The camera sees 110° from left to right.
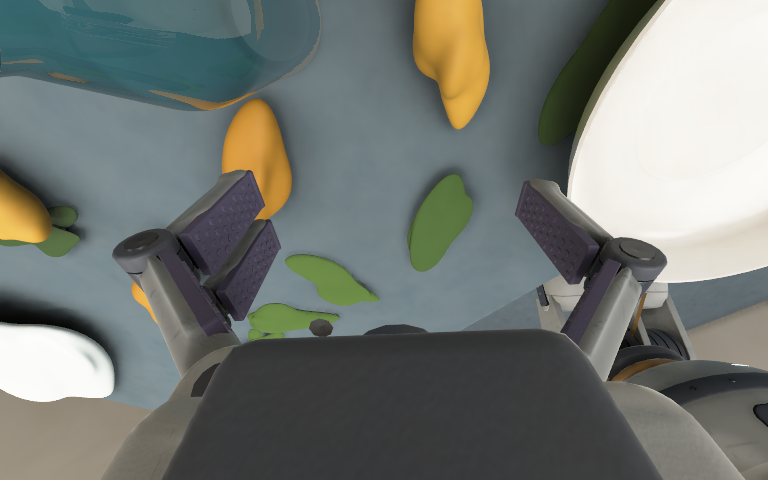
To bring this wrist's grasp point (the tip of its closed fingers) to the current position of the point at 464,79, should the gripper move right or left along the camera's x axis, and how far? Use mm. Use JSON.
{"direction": "right", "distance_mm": 43}

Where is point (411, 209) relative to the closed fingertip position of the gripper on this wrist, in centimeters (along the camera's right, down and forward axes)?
(2.2, -1.1, 12.3)

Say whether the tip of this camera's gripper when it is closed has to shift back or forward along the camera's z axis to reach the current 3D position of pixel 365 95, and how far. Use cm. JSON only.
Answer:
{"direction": "forward", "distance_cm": 6.5}

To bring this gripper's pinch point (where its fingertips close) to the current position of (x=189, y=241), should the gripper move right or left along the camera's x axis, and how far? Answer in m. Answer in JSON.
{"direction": "left", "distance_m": 0.064}

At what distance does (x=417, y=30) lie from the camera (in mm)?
148

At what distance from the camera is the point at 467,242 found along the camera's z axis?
0.914ft

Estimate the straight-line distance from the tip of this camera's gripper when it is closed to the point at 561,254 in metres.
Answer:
0.073

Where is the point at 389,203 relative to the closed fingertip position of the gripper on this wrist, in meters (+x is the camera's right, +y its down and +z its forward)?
(0.001, -0.017, 0.119)

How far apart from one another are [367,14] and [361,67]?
0.028 metres

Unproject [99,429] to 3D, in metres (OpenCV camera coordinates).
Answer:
(-1.643, 1.094, 1.572)

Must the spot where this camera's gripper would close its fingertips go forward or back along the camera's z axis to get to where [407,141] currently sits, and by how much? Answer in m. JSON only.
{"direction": "forward", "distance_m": 0.085}

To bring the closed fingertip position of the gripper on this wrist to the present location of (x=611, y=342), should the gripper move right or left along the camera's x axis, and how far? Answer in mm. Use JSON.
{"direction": "right", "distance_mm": 51}

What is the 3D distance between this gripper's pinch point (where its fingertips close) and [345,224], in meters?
0.139

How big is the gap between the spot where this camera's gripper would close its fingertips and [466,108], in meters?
0.101

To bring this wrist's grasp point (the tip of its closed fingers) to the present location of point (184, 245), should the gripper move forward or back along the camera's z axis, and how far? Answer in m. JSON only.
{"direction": "back", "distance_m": 0.046}

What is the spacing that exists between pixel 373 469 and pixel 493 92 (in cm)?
22.9

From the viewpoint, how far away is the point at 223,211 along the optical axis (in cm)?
9.9

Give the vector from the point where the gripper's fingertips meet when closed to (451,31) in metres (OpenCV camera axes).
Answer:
(0.031, -0.091, 0.010)

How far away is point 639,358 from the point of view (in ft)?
1.632

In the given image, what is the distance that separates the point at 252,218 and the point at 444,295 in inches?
10.16
